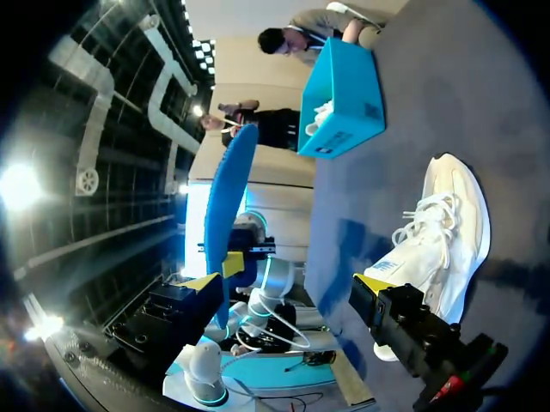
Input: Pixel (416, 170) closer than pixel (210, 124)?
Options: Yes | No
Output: Yes
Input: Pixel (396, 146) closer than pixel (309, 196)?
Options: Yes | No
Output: Yes
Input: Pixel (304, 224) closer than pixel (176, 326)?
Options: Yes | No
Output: No
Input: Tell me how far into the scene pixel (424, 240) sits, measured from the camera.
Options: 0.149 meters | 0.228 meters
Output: 0.149 meters
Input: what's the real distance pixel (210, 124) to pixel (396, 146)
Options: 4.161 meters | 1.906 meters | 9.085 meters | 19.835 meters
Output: 1.906 meters
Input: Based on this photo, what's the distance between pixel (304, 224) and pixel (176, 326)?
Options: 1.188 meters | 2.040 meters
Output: 2.040 meters
